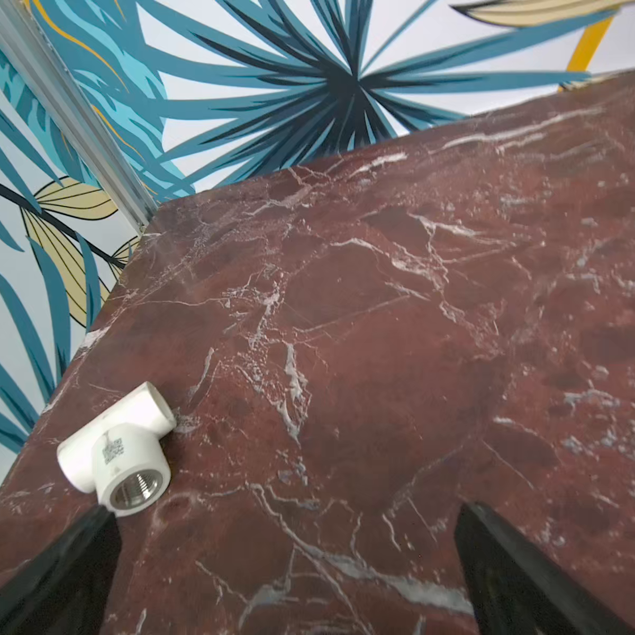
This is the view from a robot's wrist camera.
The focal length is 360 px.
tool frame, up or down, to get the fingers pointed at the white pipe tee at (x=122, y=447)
Down.
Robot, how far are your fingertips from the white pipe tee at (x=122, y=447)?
0.139 meters.
